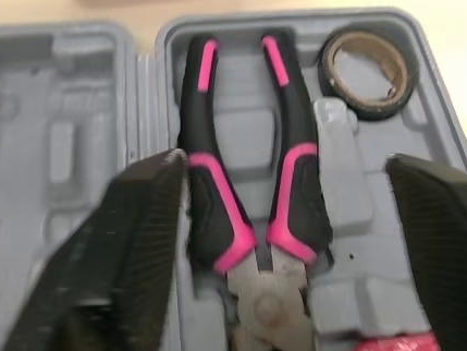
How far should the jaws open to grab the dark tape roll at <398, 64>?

0.043m.

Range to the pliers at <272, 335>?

0.137m.

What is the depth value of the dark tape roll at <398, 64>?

0.192m.

